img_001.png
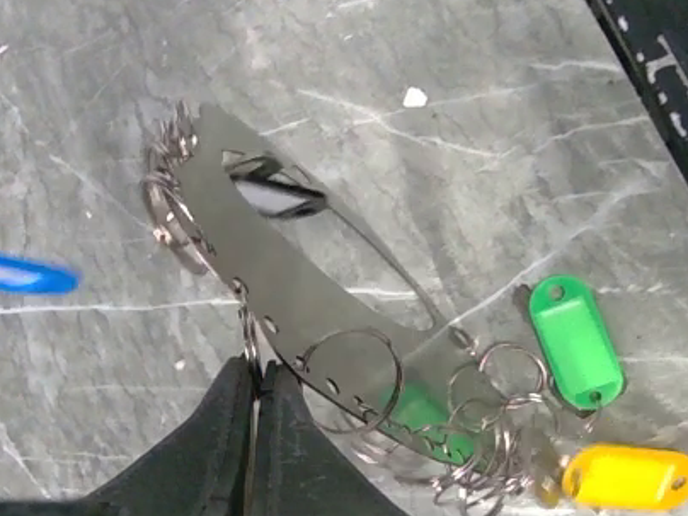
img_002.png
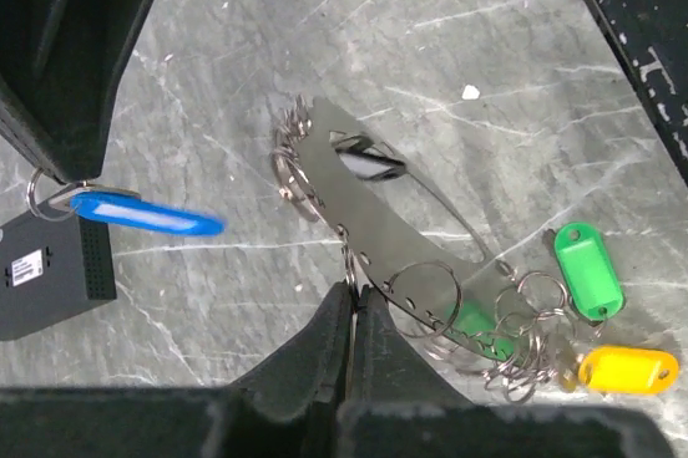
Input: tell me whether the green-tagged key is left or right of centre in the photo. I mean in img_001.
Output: right
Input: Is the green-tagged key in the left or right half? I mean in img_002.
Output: right
